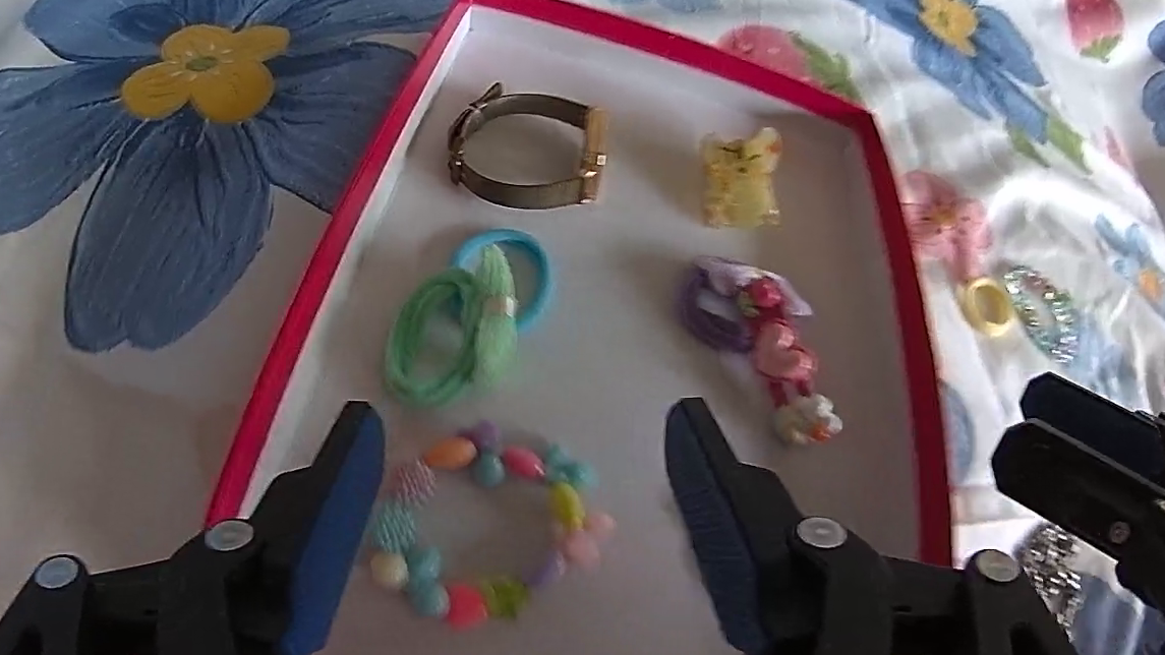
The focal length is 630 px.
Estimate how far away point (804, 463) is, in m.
0.191
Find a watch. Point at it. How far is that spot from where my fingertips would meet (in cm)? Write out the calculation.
Where the fingertips would meet: at (523, 416), depth ~ 13.1 cm
Watch: at (493, 105), depth ~ 24.8 cm
Ahead = object depth - fingertip depth = 24.8 - 13.1 = 11.7 cm
Right of the fingertips ~ -1.2 cm
Down from the fingertips ~ -9.4 cm
Total distance = sqrt(ahead**2 + right**2 + down**2) = sqrt(11.7**2 + (-1.2)**2 + (-9.4)**2) = 15.1 cm
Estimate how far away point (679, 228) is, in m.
0.241
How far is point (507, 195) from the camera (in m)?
0.224
